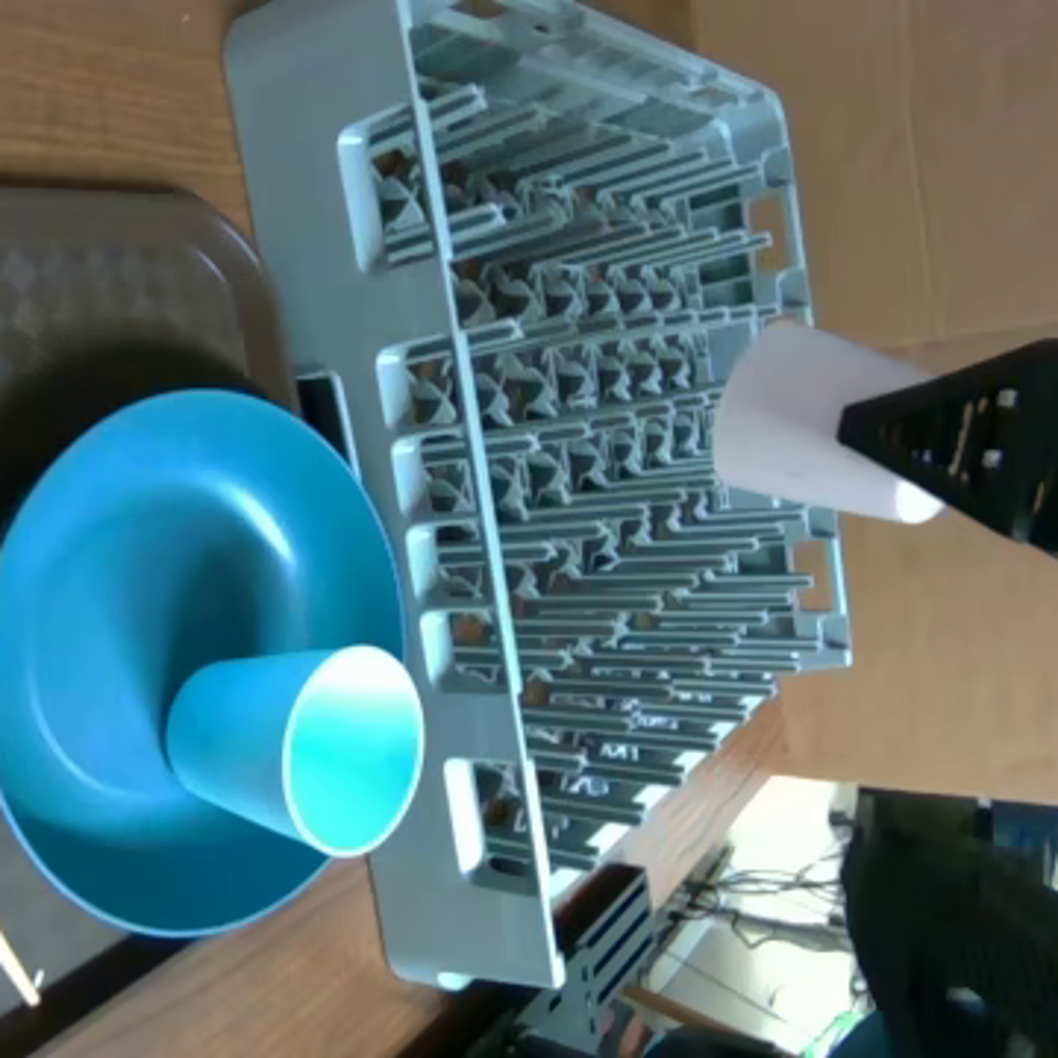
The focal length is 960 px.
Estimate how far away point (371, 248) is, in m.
0.411
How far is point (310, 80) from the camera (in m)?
0.407
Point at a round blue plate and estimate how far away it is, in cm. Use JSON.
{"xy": [192, 553], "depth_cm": 40.2}
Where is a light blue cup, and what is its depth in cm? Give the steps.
Location: (321, 733)
Edges: (168, 752), (421, 752)
Apparent span = 421 - 168 = 253 px
Physical span ≈ 9.9 cm
Distance from the camera = focal length × physical span / apparent span = 960 × 9.9 / 253 = 37.6 cm
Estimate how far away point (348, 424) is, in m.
0.432
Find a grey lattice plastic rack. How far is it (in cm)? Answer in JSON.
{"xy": [533, 236], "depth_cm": 54.8}
